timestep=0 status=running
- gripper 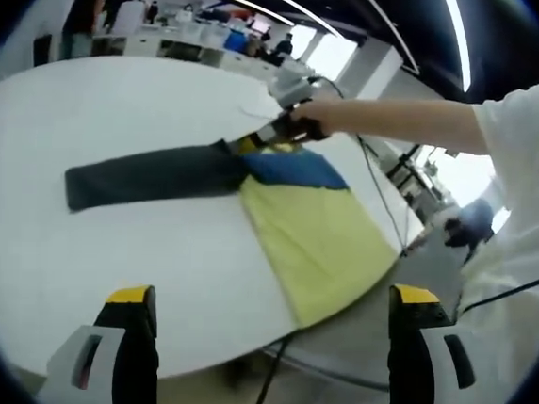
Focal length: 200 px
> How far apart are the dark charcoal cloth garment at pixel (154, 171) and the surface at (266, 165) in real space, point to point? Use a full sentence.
From the dark charcoal cloth garment at pixel (154, 171) to the surface at (266, 165) it is 23.1 cm.
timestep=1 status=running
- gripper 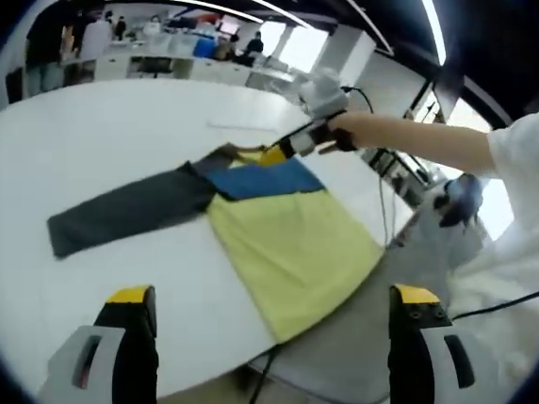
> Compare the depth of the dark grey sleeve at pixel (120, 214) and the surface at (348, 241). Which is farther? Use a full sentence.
Checking the dark grey sleeve at pixel (120, 214) against the surface at (348, 241), the farther from the camera turns out to be the surface at (348, 241).
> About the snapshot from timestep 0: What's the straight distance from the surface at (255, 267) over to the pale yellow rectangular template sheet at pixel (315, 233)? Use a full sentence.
As the crow flies, the surface at (255, 267) to the pale yellow rectangular template sheet at pixel (315, 233) is 14.7 cm.
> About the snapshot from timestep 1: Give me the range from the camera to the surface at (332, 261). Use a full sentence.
The distance from the camera to the surface at (332, 261) is 36.9 cm.
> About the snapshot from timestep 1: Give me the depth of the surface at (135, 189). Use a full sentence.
In camera coordinates, the surface at (135, 189) has a depth of 30.3 cm.
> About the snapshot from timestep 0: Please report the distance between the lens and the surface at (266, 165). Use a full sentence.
Seen from the camera, the surface at (266, 165) lies at a depth of 42.8 cm.
